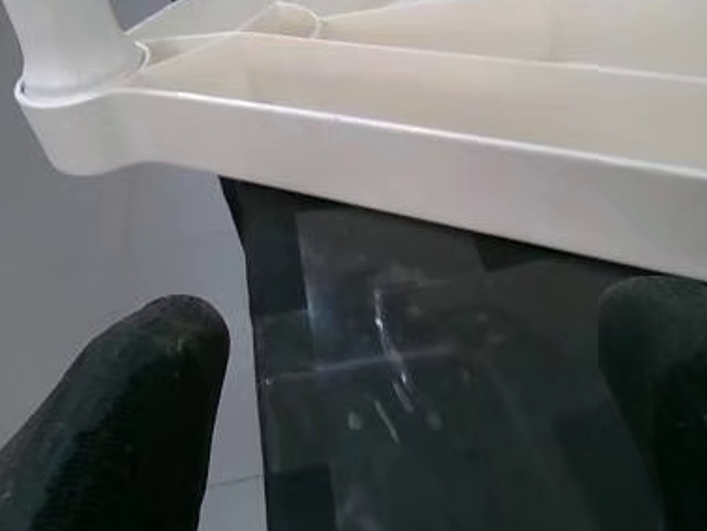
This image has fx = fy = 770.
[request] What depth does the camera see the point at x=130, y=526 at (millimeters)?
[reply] 70 mm
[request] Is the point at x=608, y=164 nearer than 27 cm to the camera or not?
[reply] Yes
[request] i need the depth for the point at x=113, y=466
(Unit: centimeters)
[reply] 7.0 cm
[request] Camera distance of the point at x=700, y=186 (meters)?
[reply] 0.174 m
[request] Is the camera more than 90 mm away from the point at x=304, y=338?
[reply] Yes
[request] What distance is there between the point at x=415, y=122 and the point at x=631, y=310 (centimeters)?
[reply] 17.1 cm
